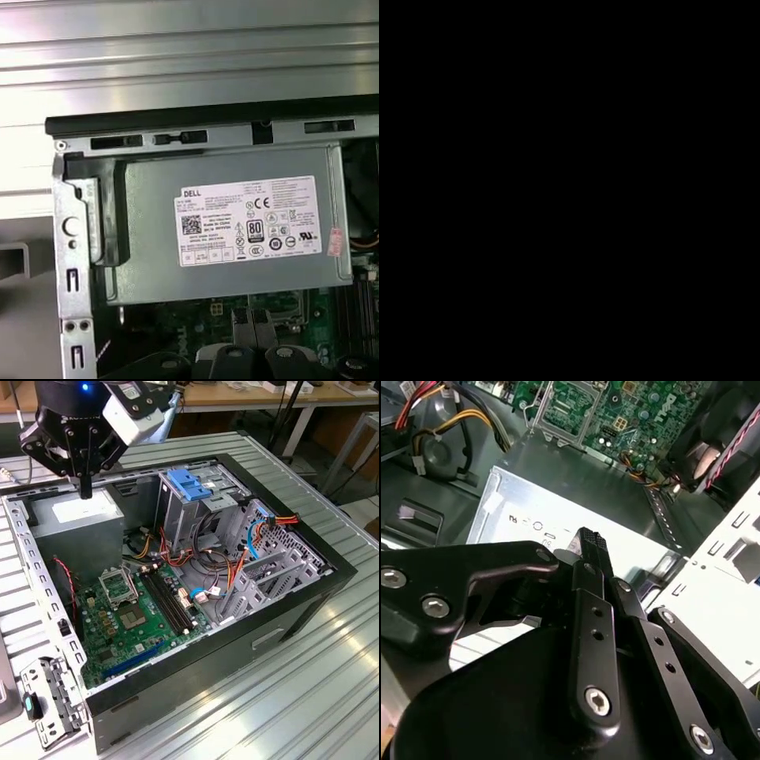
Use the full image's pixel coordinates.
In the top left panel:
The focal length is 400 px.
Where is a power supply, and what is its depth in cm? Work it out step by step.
Position in the image: (225, 229)
Opposite edges: (125, 230), (344, 213)
Size in pixels = sqrt((344 - 125)^2 + (230 - 213)^2) = 220 px
True size ≈ 11.9 cm
Distance from the camera = focal length * true size / size in pixels = 400 * 11.9 / 220 = 21.6 cm
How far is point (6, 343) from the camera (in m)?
0.358
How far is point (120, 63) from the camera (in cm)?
37.9
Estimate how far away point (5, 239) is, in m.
0.363
